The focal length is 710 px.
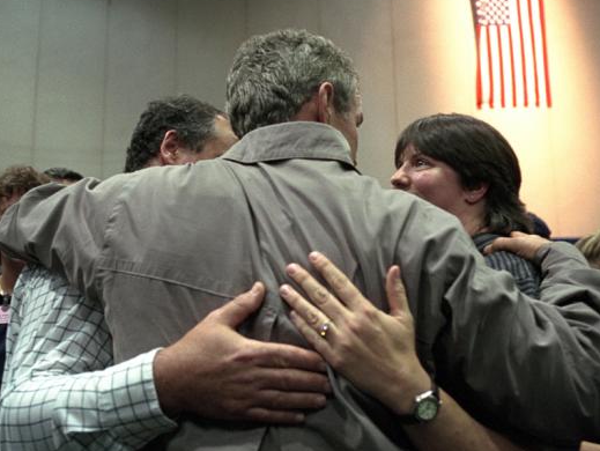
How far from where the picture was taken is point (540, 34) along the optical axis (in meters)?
6.54

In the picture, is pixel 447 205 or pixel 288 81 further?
pixel 447 205

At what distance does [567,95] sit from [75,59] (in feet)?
14.8

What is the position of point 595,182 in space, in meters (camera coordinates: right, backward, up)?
(2.64, -6.33, 0.39)

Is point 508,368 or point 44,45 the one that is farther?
point 44,45

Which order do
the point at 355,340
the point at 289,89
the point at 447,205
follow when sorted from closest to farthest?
the point at 355,340 < the point at 289,89 < the point at 447,205

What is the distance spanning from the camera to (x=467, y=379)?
1.15 metres

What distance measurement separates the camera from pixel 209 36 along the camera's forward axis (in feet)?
21.9

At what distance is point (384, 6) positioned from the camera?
6708 mm

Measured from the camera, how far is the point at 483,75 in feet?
21.4

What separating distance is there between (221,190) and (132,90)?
5597 millimetres

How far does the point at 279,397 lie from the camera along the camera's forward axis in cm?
109

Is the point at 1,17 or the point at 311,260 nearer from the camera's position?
the point at 311,260

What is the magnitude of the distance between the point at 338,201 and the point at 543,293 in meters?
0.48

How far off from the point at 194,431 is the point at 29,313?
1.37 feet

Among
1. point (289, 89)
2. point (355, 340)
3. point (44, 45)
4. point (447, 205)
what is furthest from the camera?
point (44, 45)

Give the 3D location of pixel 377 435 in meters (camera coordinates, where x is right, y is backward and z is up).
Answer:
(0.12, -1.10, -0.32)

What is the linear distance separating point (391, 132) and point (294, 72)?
513cm

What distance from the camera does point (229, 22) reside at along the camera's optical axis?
6.72 m

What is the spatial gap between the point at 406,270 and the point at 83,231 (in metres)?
0.55

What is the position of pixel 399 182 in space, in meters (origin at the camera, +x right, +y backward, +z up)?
(0.26, -1.89, 0.12)

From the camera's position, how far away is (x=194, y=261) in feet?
3.82

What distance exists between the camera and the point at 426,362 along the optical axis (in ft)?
3.92
